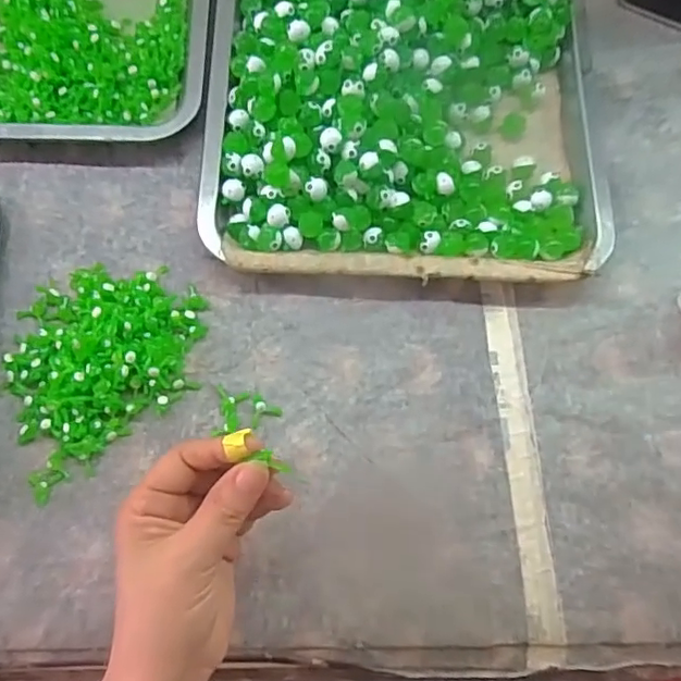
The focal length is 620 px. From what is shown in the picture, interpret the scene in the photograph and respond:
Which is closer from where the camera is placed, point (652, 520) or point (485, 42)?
point (652, 520)

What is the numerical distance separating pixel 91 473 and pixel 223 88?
0.265m

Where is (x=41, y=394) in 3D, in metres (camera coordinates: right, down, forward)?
(-0.179, 0.032, 0.356)

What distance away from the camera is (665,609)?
362 millimetres

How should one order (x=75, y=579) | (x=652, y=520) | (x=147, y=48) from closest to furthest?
(x=75, y=579), (x=652, y=520), (x=147, y=48)

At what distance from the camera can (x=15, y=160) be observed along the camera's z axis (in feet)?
1.335

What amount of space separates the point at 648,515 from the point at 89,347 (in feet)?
1.114

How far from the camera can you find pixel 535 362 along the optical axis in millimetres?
399

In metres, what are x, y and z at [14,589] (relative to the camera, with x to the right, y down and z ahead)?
(-0.183, 0.139, 0.332)

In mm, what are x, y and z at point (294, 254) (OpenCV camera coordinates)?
(-31, -54, 387)

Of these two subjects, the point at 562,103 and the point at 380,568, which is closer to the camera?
the point at 380,568

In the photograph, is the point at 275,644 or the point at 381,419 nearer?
the point at 275,644

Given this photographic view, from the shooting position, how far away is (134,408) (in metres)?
0.364

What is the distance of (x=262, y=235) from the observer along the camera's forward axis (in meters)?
0.382

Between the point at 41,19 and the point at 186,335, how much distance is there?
246 millimetres

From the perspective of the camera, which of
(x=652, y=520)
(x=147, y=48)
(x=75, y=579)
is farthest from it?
(x=147, y=48)

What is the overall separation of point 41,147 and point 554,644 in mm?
444

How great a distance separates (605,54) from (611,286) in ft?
0.589

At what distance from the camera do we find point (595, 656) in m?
0.354

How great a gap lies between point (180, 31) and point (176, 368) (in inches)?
9.71

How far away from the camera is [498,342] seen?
40.2 centimetres

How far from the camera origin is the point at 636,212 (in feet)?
1.426

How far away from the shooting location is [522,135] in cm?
44.6
